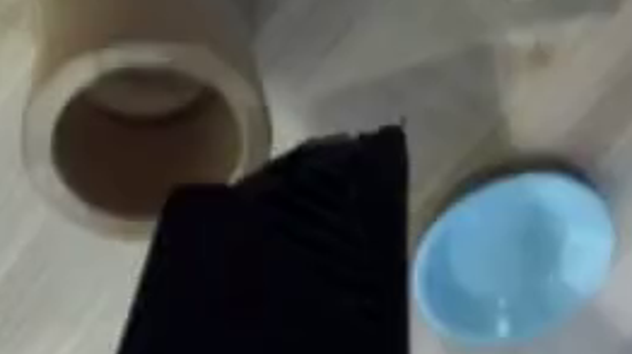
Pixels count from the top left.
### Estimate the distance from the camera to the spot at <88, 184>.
approx. 226 mm

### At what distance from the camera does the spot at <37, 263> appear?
approx. 301 mm

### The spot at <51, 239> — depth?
approx. 297 mm

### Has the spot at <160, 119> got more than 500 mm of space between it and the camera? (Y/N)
N

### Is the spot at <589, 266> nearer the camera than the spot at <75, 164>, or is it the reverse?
the spot at <75, 164>

